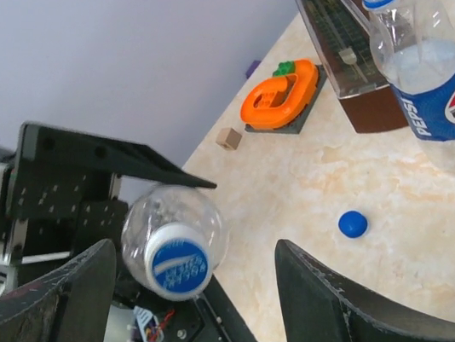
1. For the white cap @ (179,269) and the blue cap @ (352,222) to be equally far from the camera by moving only the white cap @ (179,269), should the white cap @ (179,269) go toward the camera or away from the camera?
away from the camera
2. Is the sign of range_to(the labelled bottle @ (422,60)) minus range_to(the blue cap @ (352,222)) positive or negative?
negative
3. Moving at the same steady speed straight from the camera, which could the gripper reach last, the labelled bottle @ (422,60) or the white cap @ (179,269)?
the labelled bottle
4. Drawing a vertical divider line midway between the blue cap @ (352,222) and the white cap @ (179,269), which side of it is the blue cap @ (352,222) on, left or right?
right
5. Pushing it toward the image centre, which direction does the labelled bottle @ (422,60) go: left or right?
left
6. If the photo were rotated 180 degrees, which side of the labelled bottle @ (422,60) would the white cap @ (179,269) be on, right or left?
right
